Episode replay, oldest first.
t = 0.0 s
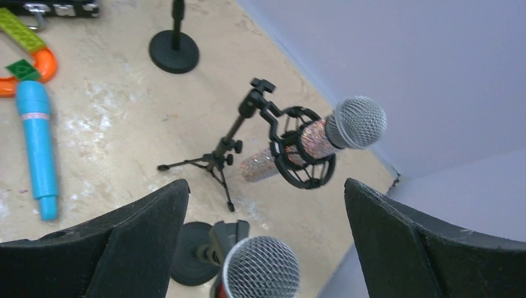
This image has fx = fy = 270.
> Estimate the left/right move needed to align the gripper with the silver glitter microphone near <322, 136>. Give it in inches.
2.2 inches to the right
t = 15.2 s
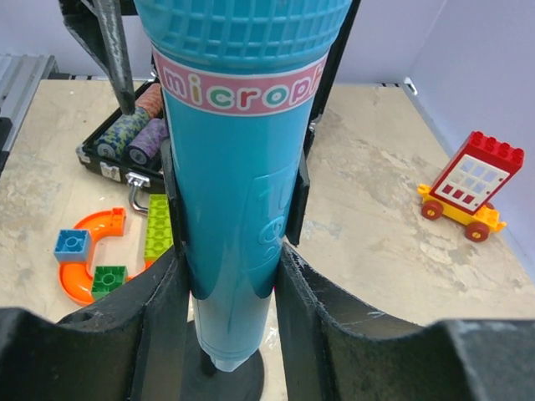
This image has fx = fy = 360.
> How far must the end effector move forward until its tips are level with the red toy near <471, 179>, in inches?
10.2 inches
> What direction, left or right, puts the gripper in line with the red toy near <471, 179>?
right
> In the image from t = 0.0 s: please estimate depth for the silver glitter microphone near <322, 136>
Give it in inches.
10.7 inches
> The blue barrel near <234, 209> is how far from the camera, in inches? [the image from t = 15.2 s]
3.6 inches
